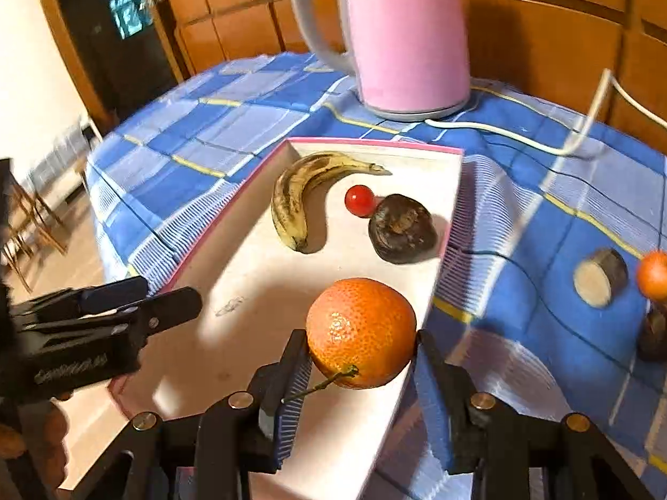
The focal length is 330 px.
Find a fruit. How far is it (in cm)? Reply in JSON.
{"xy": [360, 324], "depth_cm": 10.3}
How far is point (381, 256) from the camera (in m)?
0.229
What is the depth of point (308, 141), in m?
0.321
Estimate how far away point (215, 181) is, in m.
0.357
